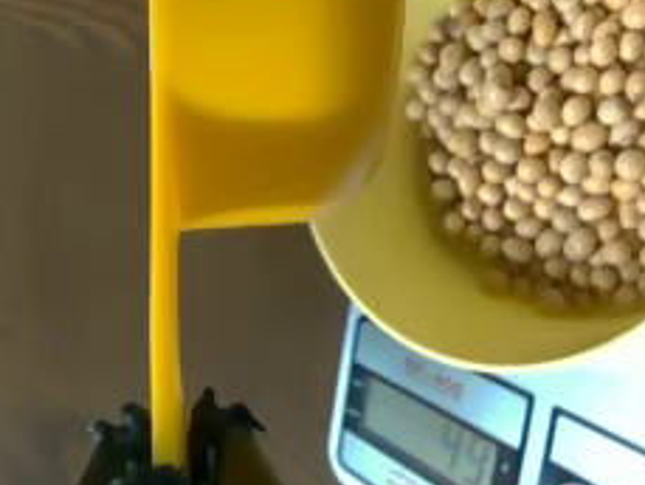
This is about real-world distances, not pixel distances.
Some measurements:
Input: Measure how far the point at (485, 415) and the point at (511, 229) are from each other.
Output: 0.063 m
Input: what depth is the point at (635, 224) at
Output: 0.227 m
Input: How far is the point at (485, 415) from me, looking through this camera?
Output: 0.280 m
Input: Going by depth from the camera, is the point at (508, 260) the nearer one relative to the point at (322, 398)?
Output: yep
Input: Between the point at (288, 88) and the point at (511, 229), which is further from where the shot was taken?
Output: the point at (511, 229)
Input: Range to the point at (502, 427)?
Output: 0.276 m
